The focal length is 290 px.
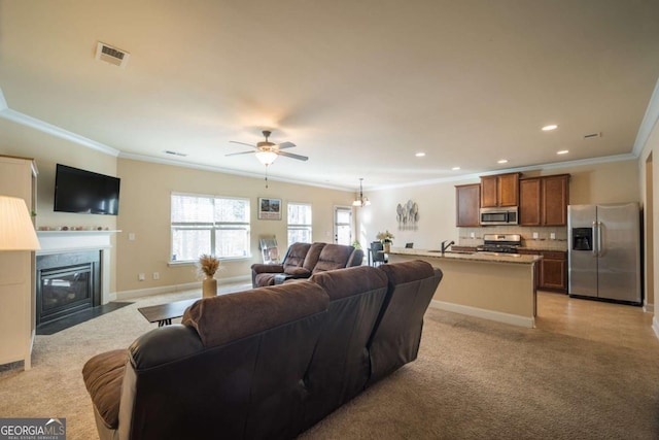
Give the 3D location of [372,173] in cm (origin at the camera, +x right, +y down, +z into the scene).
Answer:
(104, -112, 711)

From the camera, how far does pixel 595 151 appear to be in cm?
503

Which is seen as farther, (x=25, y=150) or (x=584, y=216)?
(x=584, y=216)

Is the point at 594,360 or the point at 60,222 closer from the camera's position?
the point at 594,360

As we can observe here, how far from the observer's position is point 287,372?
155 centimetres

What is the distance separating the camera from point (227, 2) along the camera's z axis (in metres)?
1.71

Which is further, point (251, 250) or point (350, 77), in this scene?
point (251, 250)

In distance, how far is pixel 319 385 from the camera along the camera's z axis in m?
1.82

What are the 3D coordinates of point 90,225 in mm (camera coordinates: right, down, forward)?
(-3778, 81, 4629)

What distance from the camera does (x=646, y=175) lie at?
4418 mm

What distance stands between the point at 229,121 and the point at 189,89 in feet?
2.64

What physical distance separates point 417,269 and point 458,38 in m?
1.67

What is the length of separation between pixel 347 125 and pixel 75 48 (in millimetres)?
2635

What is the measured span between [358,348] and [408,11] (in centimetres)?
220

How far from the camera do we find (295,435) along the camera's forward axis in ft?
5.67

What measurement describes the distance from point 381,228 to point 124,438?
8.50 metres

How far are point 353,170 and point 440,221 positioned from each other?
2.91 metres

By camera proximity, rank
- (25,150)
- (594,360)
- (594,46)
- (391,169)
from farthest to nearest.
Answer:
(391,169), (25,150), (594,360), (594,46)

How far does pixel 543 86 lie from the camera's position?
2.70 metres

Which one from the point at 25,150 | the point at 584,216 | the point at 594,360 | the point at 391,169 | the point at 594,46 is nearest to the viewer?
the point at 594,46

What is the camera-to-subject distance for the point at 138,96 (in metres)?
2.93

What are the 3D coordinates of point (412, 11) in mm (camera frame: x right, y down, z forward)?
(502, -1260, 1776)

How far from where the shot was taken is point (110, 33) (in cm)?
199
